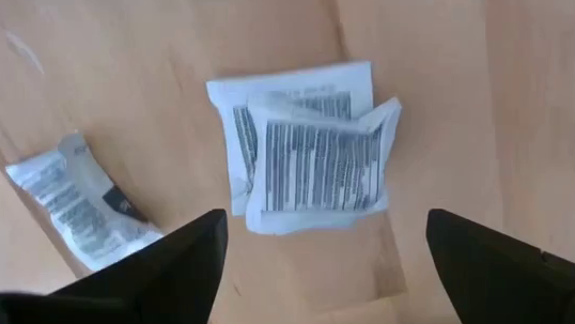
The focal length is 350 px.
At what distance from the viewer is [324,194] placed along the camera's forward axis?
5.34 inches

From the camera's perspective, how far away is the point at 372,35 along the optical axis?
0.12m

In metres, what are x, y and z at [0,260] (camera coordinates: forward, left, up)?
(0.152, 0.124, -0.043)

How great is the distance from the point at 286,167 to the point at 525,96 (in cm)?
9.1

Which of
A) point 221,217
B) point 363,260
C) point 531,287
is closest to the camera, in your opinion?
point 531,287

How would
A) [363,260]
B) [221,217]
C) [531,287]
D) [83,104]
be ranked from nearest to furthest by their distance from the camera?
[531,287], [221,217], [83,104], [363,260]

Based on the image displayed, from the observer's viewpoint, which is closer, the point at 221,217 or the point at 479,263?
the point at 479,263

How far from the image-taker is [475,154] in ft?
0.43

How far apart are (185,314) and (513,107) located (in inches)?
5.04

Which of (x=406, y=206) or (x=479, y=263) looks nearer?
(x=479, y=263)

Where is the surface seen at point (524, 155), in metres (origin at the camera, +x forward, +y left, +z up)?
(0.131, -0.093, 0.002)

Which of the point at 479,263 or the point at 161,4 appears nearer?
the point at 479,263

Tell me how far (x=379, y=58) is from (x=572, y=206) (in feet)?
0.35

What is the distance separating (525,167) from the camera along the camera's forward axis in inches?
5.23

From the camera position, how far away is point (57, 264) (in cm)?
15.3

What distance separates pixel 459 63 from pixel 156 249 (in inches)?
4.39

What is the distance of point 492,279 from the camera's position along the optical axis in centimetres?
7.5

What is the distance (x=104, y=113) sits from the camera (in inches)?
4.97

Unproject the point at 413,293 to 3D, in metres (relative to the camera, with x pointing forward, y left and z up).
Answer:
(0.157, -0.058, -0.061)

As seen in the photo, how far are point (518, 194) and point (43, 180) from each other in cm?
18.4

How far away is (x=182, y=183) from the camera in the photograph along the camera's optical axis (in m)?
0.14

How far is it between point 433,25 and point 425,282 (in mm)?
110

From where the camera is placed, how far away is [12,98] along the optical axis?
12.5 centimetres
